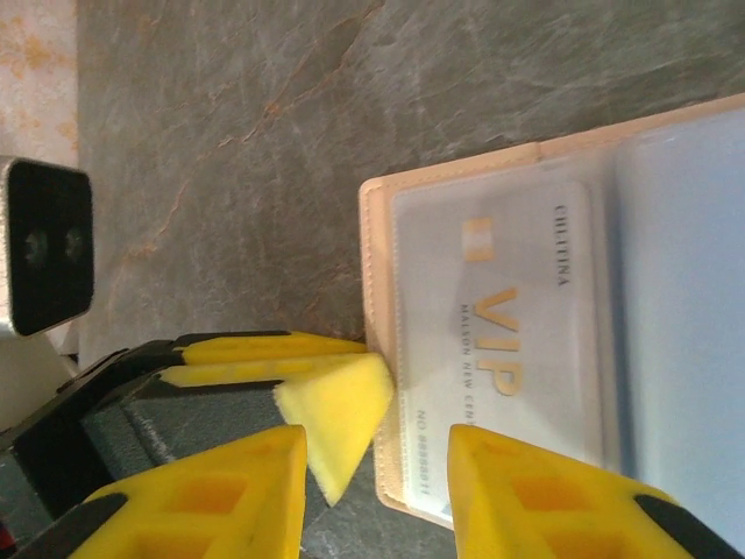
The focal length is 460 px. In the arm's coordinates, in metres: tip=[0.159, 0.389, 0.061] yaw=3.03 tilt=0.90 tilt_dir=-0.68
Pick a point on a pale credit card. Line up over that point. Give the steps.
Pale credit card: pixel (495, 290)
Spot straight below the gripper: (477, 409)
Error right in the picture: about 0.006 m
Error up in the picture: about 0.031 m
Picture right, in the arm's axes = (cos(yaw), sin(yaw)) = (cos(3.03), sin(3.03)) = (-0.994, 0.111)
Picture up, in the arm's axes = (-sin(yaw), cos(yaw)) = (-0.111, -0.994)
Move = error right * picture right + error up * picture up = 0.006 * (-0.994, 0.111) + 0.031 * (-0.111, -0.994) = (-0.009, -0.030) m
Target = tip + move = (0.159, 0.389) + (-0.009, -0.030) = (0.150, 0.359) m
Distance to move = sqrt((-0.009)^2 + (-0.030)^2) = 0.031 m
Lined up to begin with (within 0.02 m)? 0.031 >= 0.02, so no
